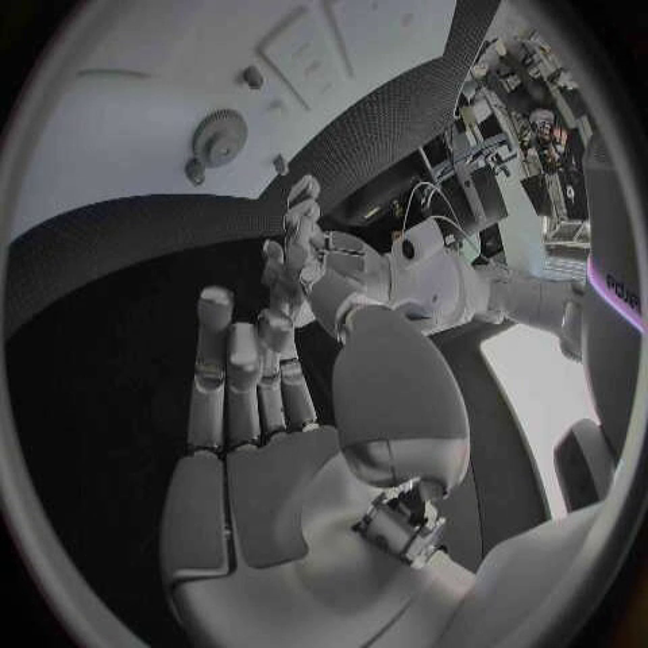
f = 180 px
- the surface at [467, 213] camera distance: 913 mm
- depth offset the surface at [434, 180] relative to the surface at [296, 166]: 595 mm
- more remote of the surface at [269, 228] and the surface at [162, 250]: the surface at [269, 228]
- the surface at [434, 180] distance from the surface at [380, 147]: 849 mm
